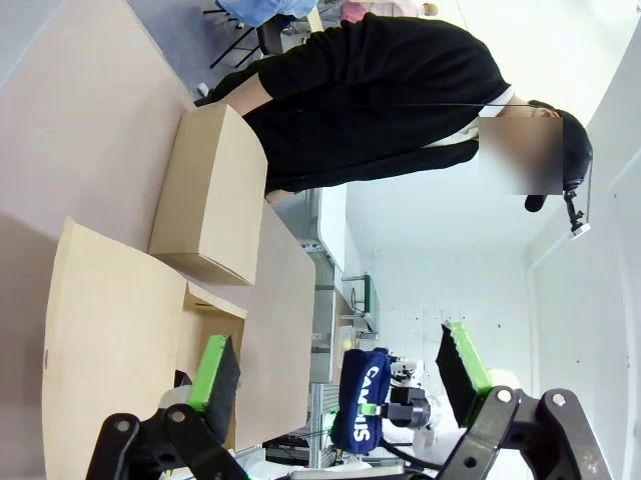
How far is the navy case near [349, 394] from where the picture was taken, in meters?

Approximately 0.625 meters

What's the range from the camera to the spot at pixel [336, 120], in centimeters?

Approximately 76.5 centimeters

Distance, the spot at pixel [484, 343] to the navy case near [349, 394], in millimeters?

Approximately 3323 millimeters

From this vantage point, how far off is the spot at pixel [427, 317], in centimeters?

Approximately 363.3 centimeters

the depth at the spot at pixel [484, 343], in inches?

Approximately 134.3 inches

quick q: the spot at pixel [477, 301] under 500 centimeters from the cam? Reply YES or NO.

YES

